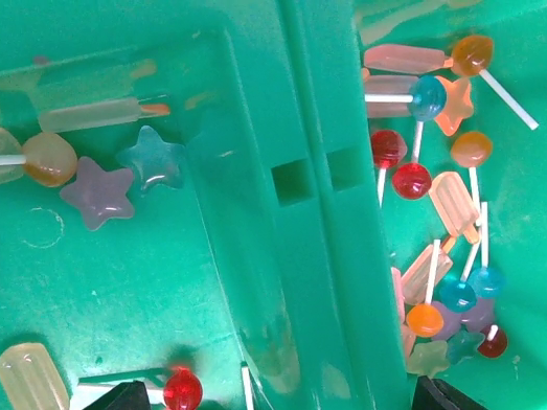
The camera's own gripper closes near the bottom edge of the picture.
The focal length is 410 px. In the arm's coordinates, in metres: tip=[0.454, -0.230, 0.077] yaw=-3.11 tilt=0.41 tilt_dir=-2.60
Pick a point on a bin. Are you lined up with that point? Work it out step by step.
Bin: at (299, 298)
Spot straight below the gripper: (281, 403)
Gap right in the image ≈ 0.001 m
Gap up in the image ≈ 0.029 m
Image right, in the arm's axes = (cos(yaw), sin(yaw)) = (cos(-3.11), sin(-3.11)) = (-1.000, -0.032)
Image up, in the arm's axes = (-sin(yaw), cos(yaw)) = (0.032, -1.000)
Move = gap right × image right + gap up × image up = 0.001 × (-1.000, -0.032) + 0.029 × (0.032, -1.000) = (0.000, -0.029) m
Goal = tip + move = (0.454, -0.230) + (0.000, -0.029) = (0.454, -0.259) m
Distance to move = √(0.000² + (-0.029)²) = 0.029 m
Lined up (within 0.02 m)? 0.029 ≥ 0.02, so no
